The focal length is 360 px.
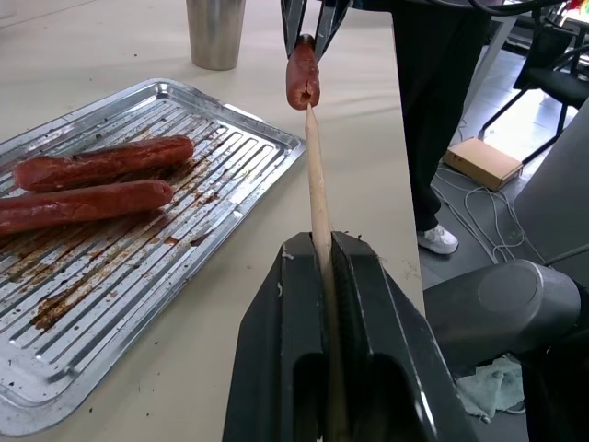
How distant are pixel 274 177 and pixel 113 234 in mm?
99

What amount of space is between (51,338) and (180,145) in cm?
12.9

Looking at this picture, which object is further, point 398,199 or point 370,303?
point 398,199

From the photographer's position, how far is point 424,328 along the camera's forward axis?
0.06 meters

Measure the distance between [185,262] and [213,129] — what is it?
138mm

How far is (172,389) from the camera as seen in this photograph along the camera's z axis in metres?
0.13

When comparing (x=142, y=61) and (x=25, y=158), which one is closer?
(x=25, y=158)

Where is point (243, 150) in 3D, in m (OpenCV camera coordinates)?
(-0.035, -0.051, 0.257)

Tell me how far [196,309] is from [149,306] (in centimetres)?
2.1

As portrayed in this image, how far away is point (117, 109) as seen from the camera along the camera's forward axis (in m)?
0.26

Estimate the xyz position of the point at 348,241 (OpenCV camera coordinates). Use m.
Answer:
(0.013, 0.005, 0.086)

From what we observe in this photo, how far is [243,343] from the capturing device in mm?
64

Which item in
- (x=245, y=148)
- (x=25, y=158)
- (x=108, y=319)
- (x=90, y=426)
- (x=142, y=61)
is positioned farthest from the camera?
(x=142, y=61)

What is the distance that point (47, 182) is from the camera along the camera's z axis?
7.32 inches

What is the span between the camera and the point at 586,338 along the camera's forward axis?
30.5 centimetres

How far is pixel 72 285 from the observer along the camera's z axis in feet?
0.51

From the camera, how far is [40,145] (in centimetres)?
21.4
